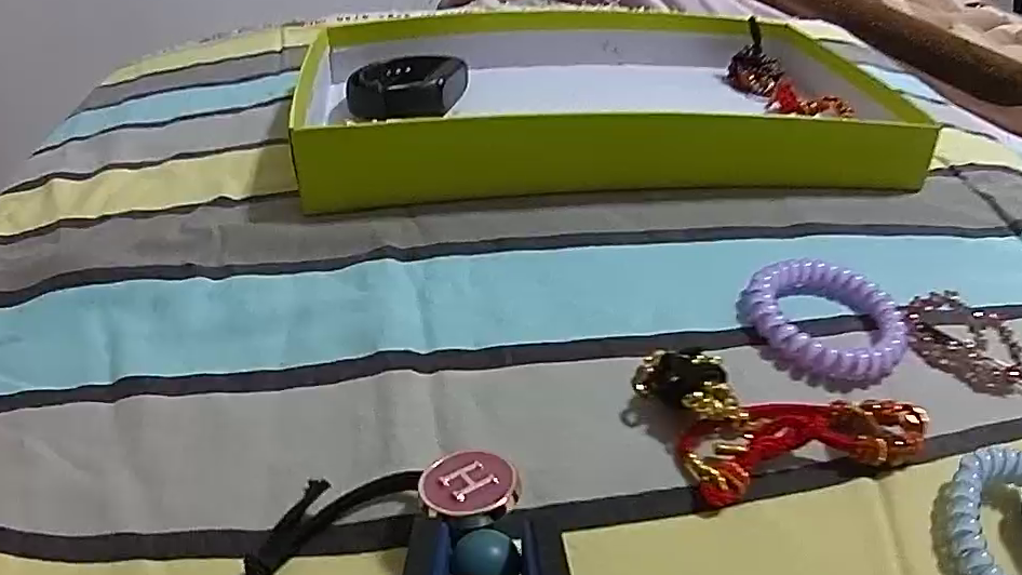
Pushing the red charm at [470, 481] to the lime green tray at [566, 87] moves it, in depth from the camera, farther
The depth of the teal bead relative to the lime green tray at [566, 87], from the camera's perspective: closer.
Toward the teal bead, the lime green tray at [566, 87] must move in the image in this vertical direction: down.
